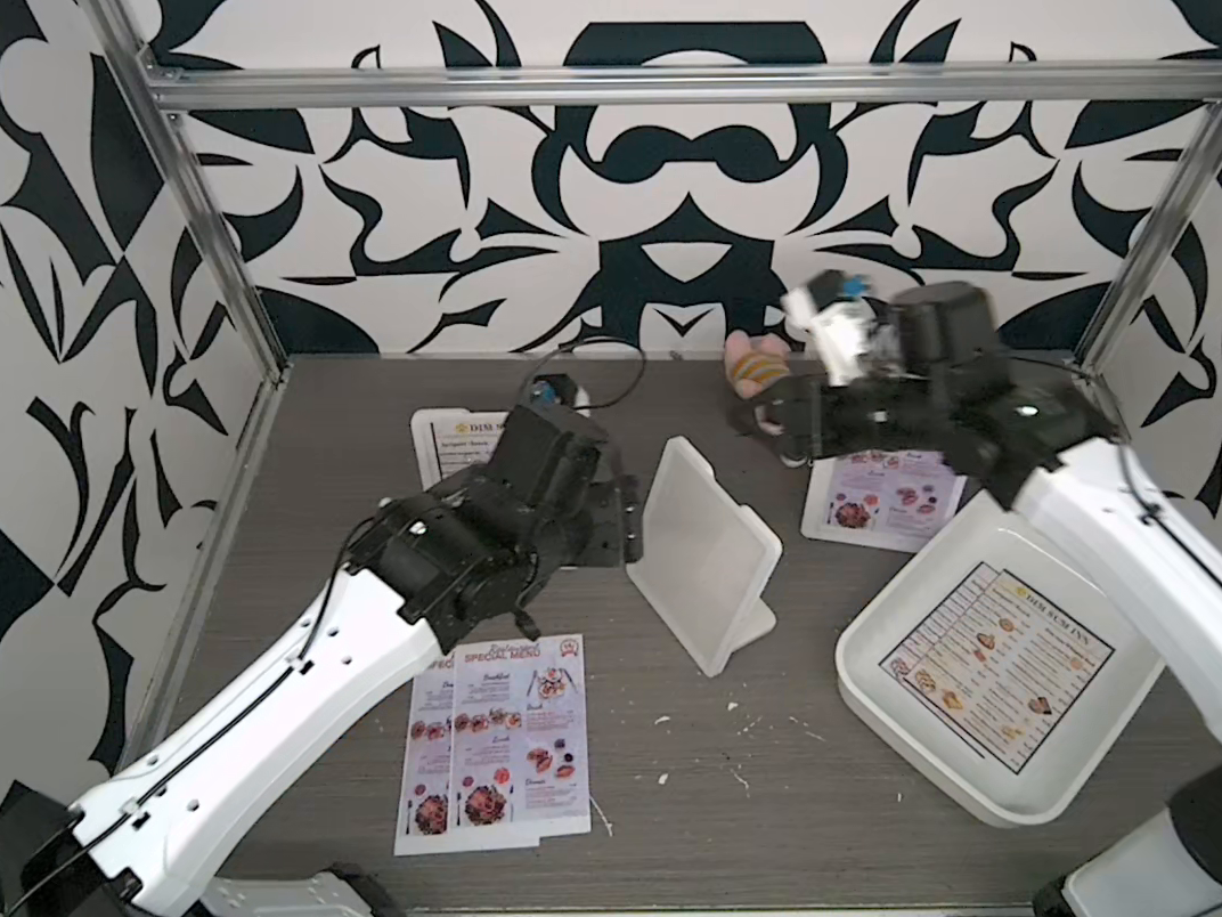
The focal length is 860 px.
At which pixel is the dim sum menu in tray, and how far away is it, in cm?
(999, 664), 93.2 cm
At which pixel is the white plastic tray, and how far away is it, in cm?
(975, 662), 93.9 cm
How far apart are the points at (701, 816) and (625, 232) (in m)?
0.701
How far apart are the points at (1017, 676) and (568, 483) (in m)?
0.630
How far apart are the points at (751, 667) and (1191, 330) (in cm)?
68.0
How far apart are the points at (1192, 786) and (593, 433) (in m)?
0.398
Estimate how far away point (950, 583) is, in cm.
99.6
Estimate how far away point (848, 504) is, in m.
1.004
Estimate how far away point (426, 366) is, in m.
1.256
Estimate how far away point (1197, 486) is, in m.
1.045
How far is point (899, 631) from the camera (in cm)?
95.8
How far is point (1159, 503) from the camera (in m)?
0.504
